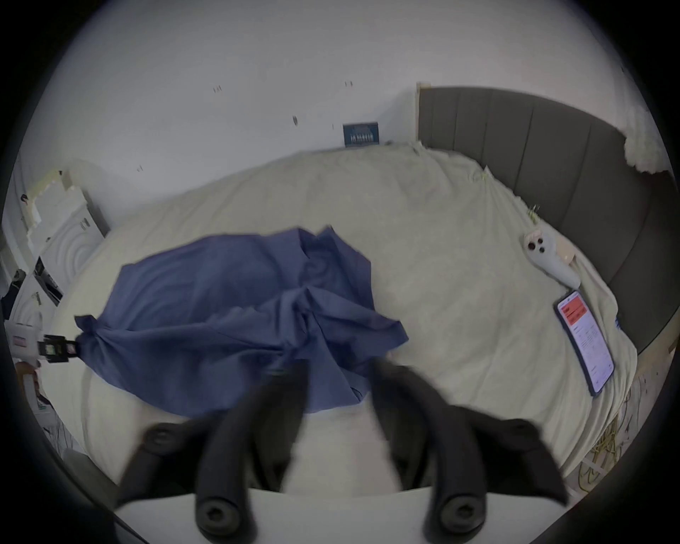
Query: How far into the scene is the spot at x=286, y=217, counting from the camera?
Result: Looks like 15.4 in.
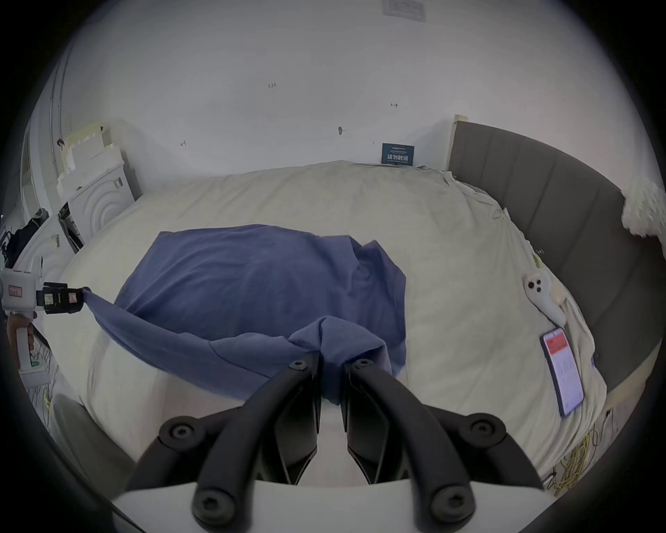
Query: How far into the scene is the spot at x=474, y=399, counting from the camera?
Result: Looks like 6.9 in.
